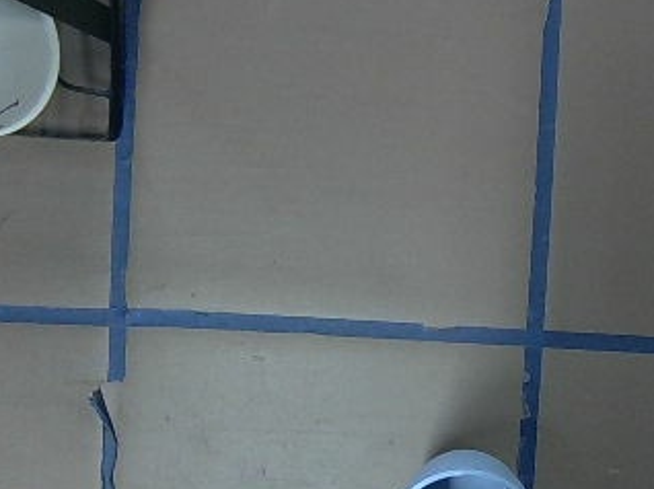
- dist the surface at x=192, y=301 to the surface at x=605, y=286 (meters)?
- 0.239 m
- How far does the surface at x=192, y=301 lie from the point of view of this shot (meters)?
- 0.564 m
- From this vantage point, how far off is the surface at x=9, y=360 (meters)?
- 0.580 m
- How far away does the surface at x=605, y=286 sit from the point where this was shot (meters)?
- 0.530 m
- Along the viewing direction, how far away is the surface at x=256, y=44 (meters)?
- 0.558 m
- If I'm looking through this camera, how far away is the surface at x=206, y=333 (meters)?
- 0.563 m
